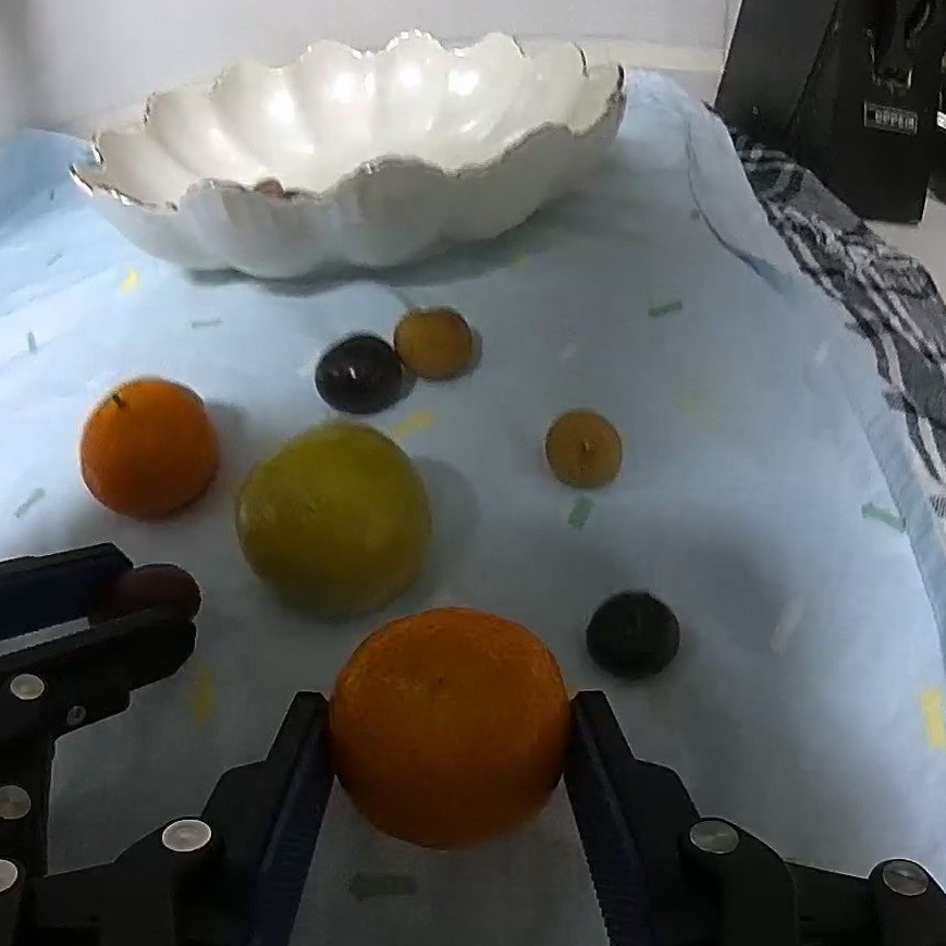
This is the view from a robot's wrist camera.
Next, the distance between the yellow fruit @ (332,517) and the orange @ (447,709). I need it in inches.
2.4 in
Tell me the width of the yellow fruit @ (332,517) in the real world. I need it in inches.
1.8 in
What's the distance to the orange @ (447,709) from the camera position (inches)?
4.0 in
